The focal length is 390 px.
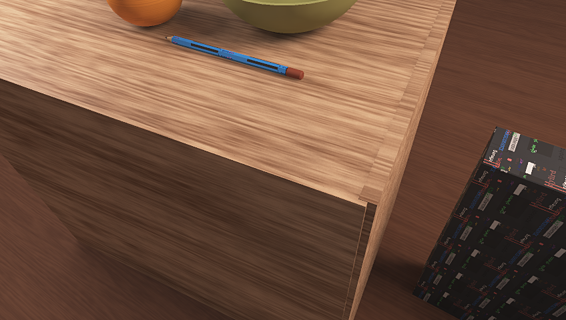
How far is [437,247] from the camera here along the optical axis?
447mm

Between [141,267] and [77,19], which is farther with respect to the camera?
[141,267]

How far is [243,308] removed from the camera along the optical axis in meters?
0.480

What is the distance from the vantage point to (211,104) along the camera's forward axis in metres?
0.285

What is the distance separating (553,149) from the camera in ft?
1.120

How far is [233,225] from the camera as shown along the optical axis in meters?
0.318

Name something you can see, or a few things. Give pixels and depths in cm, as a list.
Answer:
- pencil (237,57): 31.3 cm

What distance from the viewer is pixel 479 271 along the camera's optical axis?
43.4cm

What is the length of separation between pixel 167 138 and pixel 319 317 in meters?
0.236

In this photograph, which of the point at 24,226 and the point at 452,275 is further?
the point at 24,226

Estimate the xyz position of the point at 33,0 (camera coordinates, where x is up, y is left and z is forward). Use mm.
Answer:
(168, 263, 408)

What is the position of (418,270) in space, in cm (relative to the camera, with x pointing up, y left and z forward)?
(-16.4, -20.1, 57.5)

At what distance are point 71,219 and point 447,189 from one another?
59.8cm

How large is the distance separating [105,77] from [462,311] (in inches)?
19.73

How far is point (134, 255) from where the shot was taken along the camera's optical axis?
53.2 centimetres

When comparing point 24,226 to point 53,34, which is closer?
point 53,34

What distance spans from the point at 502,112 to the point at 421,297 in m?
0.458

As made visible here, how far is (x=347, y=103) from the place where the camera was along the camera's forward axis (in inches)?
11.02
